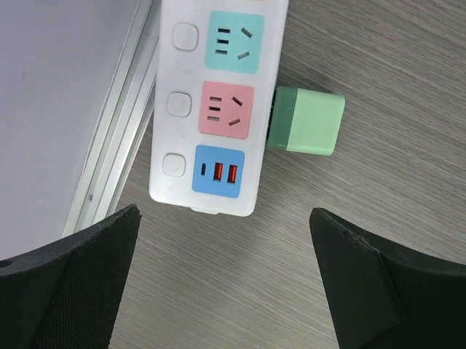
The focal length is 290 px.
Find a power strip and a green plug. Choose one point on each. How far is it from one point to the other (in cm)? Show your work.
Power strip: pixel (211, 110), depth ≈ 18.8 cm
Green plug: pixel (305, 121), depth ≈ 18.5 cm
Gap across the image ≈ 6.1 cm
Depth gap = 18.8 − 18.5 = 0.3 cm
Total distance = √(gap across the image² + depth gap²) = √(6.1² + 0.3²) = 6.1 cm
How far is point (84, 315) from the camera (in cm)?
9.2
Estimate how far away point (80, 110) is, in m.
0.21
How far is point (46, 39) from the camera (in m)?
0.15
